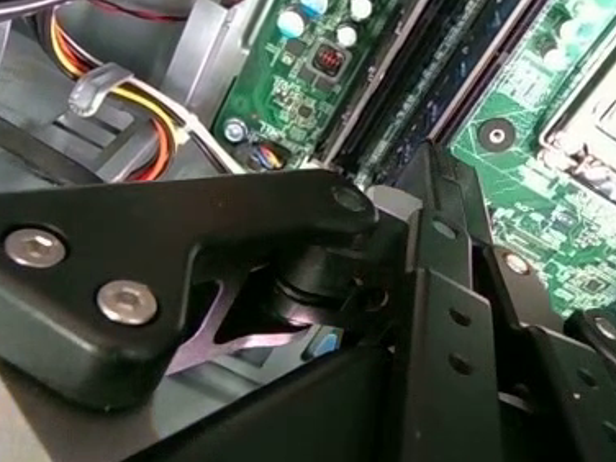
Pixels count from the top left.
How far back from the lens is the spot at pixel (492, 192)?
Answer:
21.6 cm
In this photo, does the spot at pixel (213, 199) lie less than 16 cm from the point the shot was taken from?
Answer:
yes
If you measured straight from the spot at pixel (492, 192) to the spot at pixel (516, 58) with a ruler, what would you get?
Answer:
4.7 cm
